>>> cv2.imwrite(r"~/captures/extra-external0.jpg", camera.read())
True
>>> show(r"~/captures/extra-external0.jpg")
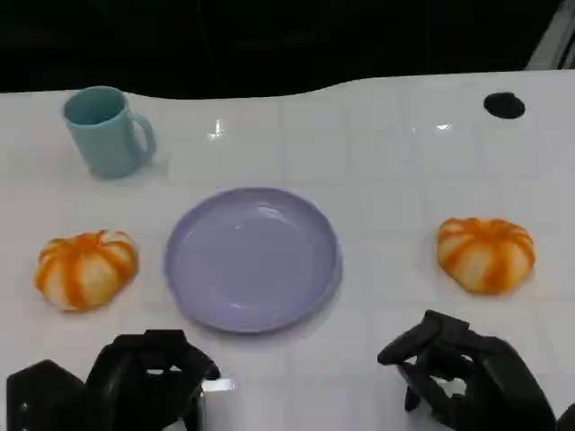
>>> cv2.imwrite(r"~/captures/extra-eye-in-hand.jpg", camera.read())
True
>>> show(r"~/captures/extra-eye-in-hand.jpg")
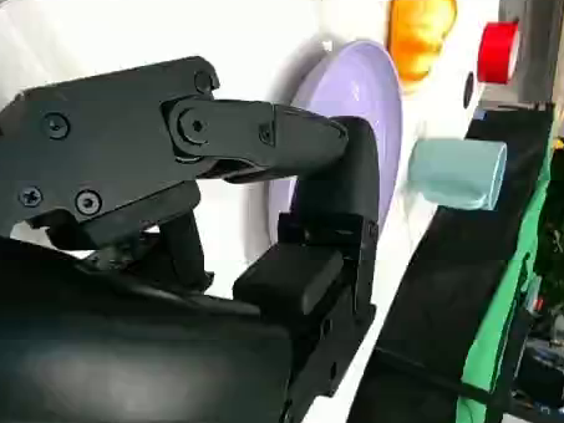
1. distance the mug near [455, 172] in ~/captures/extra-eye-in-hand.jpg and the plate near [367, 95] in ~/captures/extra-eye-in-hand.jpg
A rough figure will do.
191 millimeters.
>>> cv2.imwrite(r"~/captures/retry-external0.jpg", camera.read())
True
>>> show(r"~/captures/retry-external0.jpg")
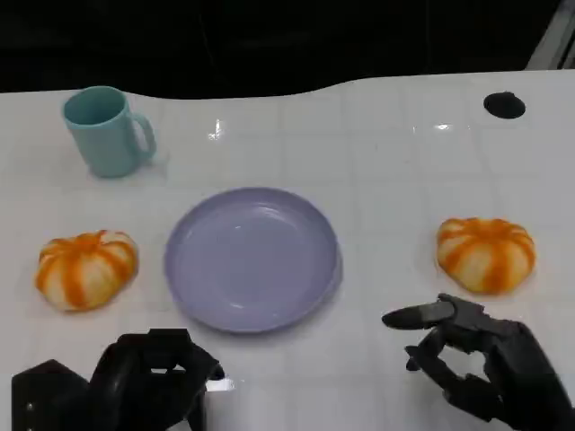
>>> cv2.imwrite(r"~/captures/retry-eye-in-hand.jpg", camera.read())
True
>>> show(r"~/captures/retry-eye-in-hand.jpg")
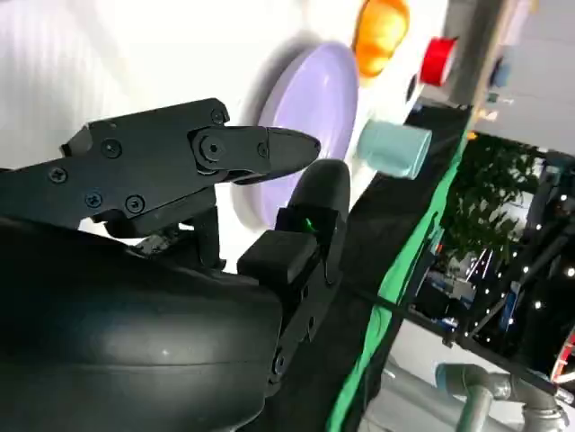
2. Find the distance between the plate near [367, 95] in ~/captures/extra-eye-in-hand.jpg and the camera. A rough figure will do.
389 millimeters.
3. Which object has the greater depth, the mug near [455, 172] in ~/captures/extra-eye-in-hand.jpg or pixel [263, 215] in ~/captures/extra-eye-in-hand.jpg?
The mug near [455, 172] in ~/captures/extra-eye-in-hand.jpg.
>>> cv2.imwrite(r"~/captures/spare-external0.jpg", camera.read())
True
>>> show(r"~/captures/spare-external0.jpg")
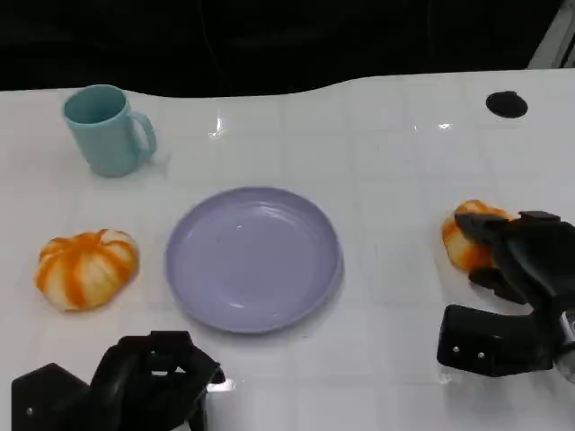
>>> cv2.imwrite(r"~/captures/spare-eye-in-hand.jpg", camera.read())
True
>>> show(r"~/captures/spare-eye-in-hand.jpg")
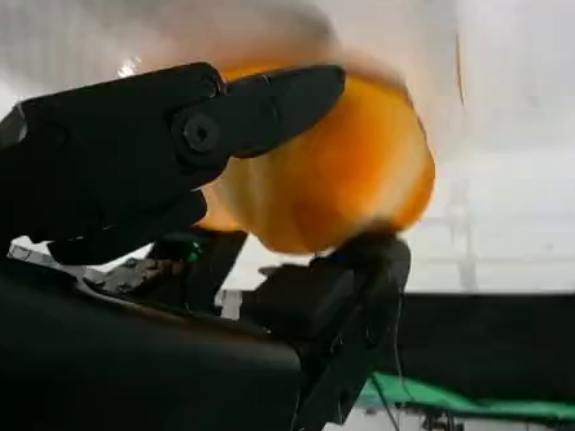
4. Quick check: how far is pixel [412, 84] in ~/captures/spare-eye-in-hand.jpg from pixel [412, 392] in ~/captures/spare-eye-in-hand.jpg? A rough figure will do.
764 millimeters.
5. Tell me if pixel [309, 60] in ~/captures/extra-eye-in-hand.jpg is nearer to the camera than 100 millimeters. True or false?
False.
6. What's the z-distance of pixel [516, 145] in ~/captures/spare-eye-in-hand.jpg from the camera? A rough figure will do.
180 millimeters.
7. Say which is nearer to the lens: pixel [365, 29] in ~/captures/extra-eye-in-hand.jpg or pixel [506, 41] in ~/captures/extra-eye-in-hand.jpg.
Pixel [365, 29] in ~/captures/extra-eye-in-hand.jpg.
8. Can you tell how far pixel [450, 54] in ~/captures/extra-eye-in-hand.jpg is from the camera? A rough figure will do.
613 millimeters.
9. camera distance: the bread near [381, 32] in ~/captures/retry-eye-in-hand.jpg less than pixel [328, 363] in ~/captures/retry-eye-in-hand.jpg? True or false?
True.
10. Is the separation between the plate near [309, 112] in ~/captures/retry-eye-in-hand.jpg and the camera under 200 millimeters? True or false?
False.
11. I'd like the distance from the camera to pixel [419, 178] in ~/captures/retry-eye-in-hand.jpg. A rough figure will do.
1051 millimeters.
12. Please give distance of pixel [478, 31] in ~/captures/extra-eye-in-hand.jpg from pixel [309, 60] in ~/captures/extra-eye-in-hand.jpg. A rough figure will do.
513 millimeters.
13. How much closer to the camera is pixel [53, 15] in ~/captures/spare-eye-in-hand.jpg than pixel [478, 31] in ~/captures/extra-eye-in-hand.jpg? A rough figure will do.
583 millimeters.
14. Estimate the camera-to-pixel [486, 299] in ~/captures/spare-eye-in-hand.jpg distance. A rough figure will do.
805 millimeters.
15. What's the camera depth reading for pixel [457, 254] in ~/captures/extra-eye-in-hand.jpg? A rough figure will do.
1019 millimeters.
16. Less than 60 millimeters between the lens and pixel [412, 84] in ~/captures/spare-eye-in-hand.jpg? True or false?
False.
